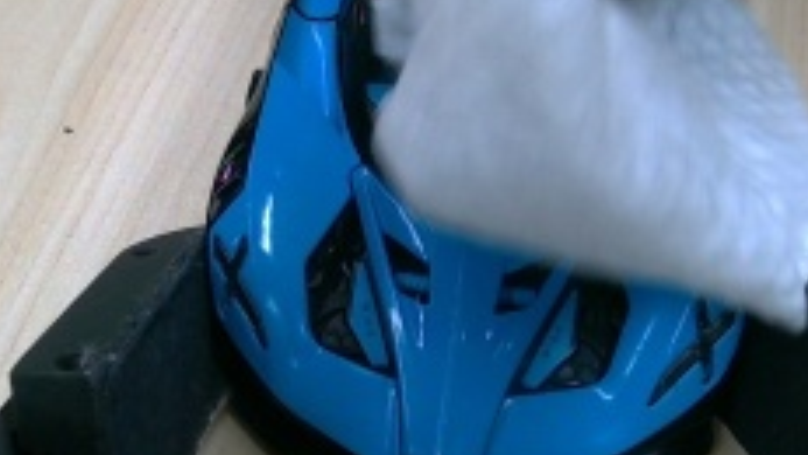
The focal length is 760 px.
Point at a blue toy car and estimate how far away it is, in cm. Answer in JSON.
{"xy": [484, 383], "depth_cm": 7.9}
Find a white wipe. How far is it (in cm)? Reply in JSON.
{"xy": [599, 134], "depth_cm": 5.8}
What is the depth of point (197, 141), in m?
0.130
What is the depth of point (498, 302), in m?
0.081
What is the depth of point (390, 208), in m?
0.085
